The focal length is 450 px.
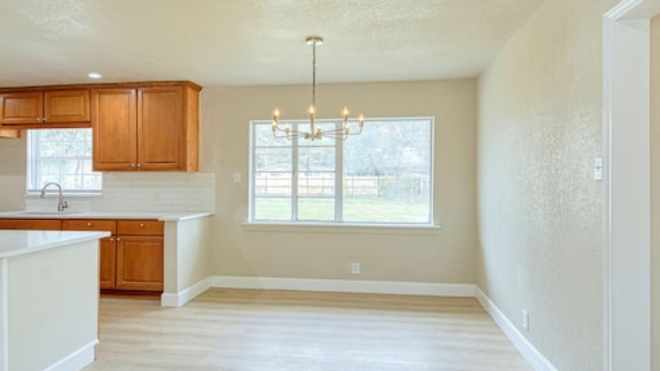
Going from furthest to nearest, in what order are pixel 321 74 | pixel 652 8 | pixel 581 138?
1. pixel 321 74
2. pixel 581 138
3. pixel 652 8

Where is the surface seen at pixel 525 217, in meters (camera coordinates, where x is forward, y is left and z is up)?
(3.22, -1.36, -0.22)

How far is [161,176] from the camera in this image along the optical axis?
17.2 feet

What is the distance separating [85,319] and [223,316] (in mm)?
1311

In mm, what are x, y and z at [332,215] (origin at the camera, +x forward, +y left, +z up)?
(5168, -25, -336)

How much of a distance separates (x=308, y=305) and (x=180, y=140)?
2.21 metres

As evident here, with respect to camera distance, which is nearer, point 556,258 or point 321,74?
point 556,258

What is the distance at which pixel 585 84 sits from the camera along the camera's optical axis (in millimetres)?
2281

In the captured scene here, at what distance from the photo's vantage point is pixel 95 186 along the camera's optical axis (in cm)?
535

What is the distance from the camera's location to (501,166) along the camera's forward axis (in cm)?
384

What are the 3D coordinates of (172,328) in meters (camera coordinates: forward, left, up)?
(3.77, 1.32, -1.20)

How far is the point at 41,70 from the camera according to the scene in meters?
4.34

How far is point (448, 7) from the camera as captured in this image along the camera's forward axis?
9.36 feet

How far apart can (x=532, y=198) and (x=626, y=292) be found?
113 centimetres

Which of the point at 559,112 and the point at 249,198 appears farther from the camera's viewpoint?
the point at 249,198

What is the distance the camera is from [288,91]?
5139 mm

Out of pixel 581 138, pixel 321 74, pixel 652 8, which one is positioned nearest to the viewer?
pixel 652 8

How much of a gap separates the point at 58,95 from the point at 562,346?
532 centimetres

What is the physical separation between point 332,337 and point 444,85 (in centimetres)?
291

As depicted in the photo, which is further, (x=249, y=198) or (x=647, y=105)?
(x=249, y=198)

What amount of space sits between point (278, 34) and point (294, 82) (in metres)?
1.68

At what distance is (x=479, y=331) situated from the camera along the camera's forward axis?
3785mm

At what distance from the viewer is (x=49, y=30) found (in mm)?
3189
